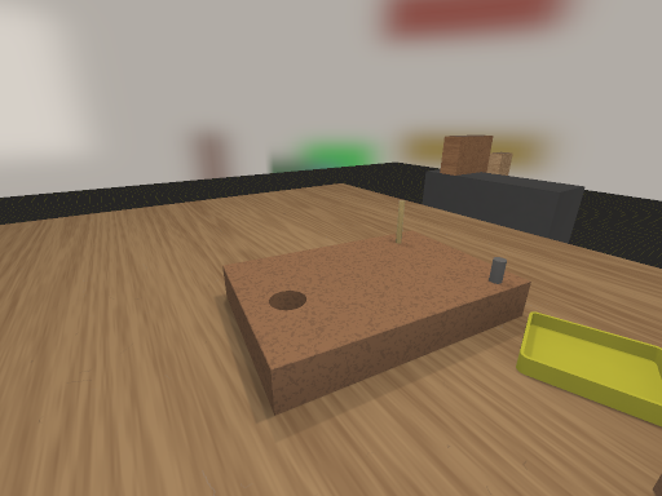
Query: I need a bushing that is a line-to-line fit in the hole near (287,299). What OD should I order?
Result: 1.1 inches
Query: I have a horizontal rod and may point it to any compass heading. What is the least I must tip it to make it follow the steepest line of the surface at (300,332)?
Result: 0 deg
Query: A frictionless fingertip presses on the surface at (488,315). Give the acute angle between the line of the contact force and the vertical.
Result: 90 deg
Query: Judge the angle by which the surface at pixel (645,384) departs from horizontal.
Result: 0 deg
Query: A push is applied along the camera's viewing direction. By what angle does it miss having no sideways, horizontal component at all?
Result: 68 deg
